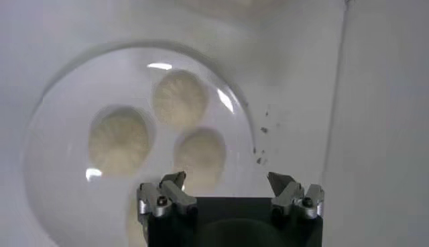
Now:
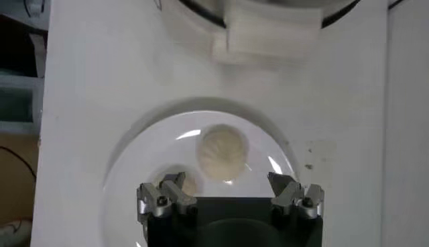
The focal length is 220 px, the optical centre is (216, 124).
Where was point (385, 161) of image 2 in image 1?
[333, 135]
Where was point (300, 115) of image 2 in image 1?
[261, 77]
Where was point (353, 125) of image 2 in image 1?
[309, 96]
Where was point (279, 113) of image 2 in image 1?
[241, 71]
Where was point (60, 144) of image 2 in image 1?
out of view
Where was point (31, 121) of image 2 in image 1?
out of view
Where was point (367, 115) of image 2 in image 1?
[322, 89]
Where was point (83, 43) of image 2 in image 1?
out of view
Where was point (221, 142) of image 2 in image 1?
[177, 89]
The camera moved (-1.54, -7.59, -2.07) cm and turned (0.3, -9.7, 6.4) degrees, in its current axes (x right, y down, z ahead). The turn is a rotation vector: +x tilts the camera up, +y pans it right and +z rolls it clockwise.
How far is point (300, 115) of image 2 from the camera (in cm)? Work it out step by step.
In image 1: (261, 77)
Lens distortion: small
Without the rotation = (261, 77) rotated by (-0.3, 9.7, -6.4) degrees = (296, 69)
Disparity in y = 69 - 115 = -46 px
Pixels from centre = 69 - 124 = -55 px
Depth = (focal length × move down - pixels from centre × move ahead) / disparity = (220 × (-7.59) - (-55) × (-2.07)) / (-46) = (-1669.8 - 113.85) / (-46) = -1783.65 / (-46) = 38.8 cm
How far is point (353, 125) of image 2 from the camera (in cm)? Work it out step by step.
In image 1: (309, 96)
Lens distortion: small
Without the rotation = (309, 96) rotated by (-0.3, 9.7, -6.4) degrees = (352, 81)
Disparity in y = 81 - 125 = -44 px
Pixels from centre = 81 - 124 = -43 px
Depth = (focal length × move down - pixels from centre × move ahead) / disparity = (220 × (-7.59) - (-43) × (-2.07)) / (-44) = (-1669.8 - 89.01) / (-44) = -1758.81 / (-44) = 40.0 cm
